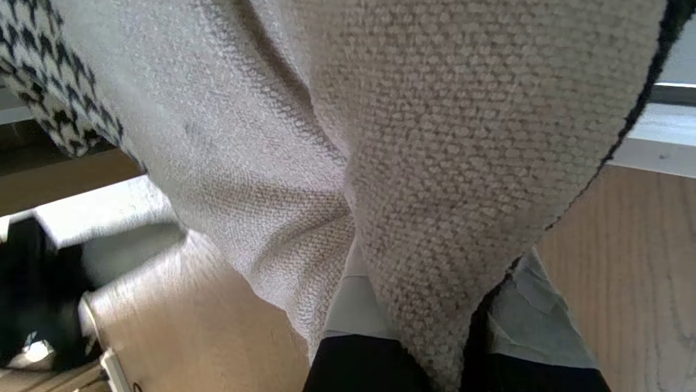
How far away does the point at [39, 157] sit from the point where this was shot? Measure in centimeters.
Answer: ~57.1 cm
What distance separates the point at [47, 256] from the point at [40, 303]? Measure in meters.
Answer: ~0.042 m
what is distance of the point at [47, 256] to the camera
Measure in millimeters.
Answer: ~322 mm
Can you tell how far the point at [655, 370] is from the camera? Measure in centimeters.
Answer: ~27.8 cm
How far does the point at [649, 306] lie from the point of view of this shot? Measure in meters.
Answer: ~0.268 m
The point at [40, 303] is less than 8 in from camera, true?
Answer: no
